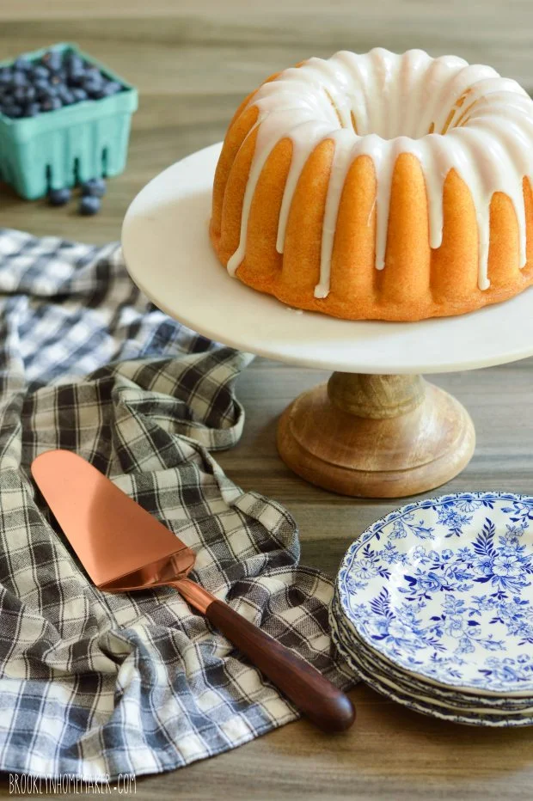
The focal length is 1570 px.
Depth check: which is nearer the camera, the spot at (56, 170) or the spot at (167, 241)? Answer in a sentence.
=> The spot at (167, 241) is closer to the camera.
I'm wondering how far the copper cake server near (168, 564) is from the spot at (521, 582). Tell me briefly.
=> Best guess: 20.0 centimetres.
Please determine how far apart the spot at (167, 241) and the spot at (208, 607) are. Tell me briefly.
=> roughly 23.4 centimetres
Please tell me the depth of the copper cake server as seen from the camera. Tell me briefly.
=> Looks like 89.6 centimetres.
Checking: how far is the spot at (521, 582) from my camera right now? Answer in a sentence.
=> The depth is 85.0 centimetres.
How far is the spot at (208, 607) from me, looking through this camera? Tell me briefly.
=> Around 85.7 centimetres.
